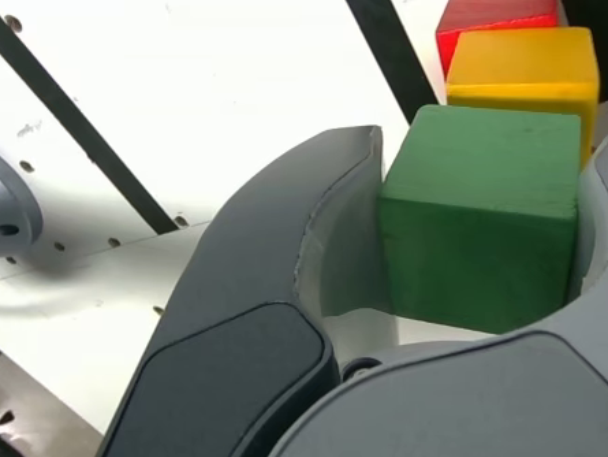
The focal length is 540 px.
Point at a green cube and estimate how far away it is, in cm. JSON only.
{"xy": [478, 200], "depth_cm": 10.2}
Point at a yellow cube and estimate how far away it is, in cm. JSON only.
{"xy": [537, 70], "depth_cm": 14.6}
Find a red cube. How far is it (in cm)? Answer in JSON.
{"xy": [521, 3], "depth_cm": 18.4}
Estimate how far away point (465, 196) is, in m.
0.103
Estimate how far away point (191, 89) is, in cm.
26.7
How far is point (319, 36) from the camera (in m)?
0.234
